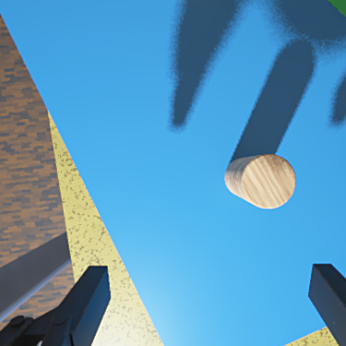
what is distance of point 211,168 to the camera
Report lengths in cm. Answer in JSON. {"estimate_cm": 21.4}
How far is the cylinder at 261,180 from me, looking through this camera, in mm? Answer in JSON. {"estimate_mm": 146}
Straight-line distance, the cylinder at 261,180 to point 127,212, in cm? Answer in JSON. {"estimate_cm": 11.4}
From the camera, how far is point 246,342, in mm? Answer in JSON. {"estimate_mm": 214}
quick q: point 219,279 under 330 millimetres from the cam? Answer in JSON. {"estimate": true}
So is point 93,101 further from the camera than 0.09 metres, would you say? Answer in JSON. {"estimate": true}
